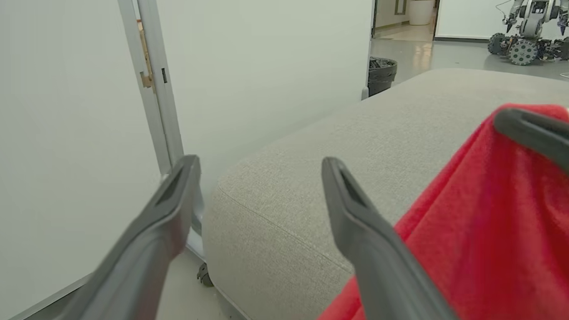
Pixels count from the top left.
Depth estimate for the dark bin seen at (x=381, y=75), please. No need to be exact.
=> 56 in
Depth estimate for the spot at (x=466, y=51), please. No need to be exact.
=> 132 in
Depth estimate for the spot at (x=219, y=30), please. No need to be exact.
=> 30 in
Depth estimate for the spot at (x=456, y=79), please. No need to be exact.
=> 40 in
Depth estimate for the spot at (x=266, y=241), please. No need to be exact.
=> 18 in
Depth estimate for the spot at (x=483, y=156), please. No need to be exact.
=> 5 in
